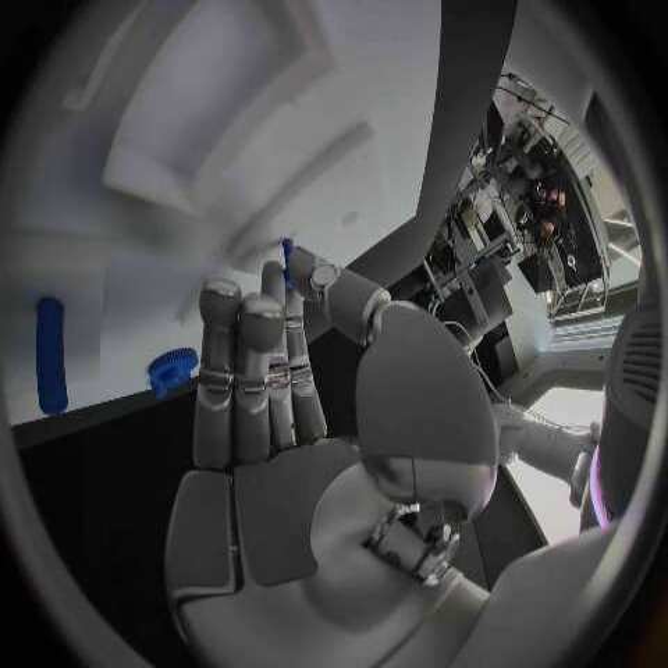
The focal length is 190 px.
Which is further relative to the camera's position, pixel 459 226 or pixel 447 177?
pixel 459 226

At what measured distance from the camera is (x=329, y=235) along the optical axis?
15.4cm

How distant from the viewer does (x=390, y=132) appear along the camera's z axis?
0.083m

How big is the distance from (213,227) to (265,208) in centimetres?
3.0

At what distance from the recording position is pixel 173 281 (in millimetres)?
93

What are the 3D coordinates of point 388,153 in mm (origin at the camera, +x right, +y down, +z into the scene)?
(40, -95, 98)

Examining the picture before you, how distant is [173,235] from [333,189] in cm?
9.5

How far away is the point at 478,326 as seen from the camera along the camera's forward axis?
3.214ft

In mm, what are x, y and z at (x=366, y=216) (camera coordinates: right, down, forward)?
(34, -85, 156)

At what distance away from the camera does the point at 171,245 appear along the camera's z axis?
0.240 ft

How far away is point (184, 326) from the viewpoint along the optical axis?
14.0 cm

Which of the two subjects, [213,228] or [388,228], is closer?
[213,228]

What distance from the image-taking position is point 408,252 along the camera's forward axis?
35.8 centimetres

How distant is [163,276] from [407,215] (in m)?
0.242

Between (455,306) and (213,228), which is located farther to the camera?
(455,306)

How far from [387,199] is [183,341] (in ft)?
0.753

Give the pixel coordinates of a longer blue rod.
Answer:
(50, 355)

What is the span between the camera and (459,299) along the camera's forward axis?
1.053 meters
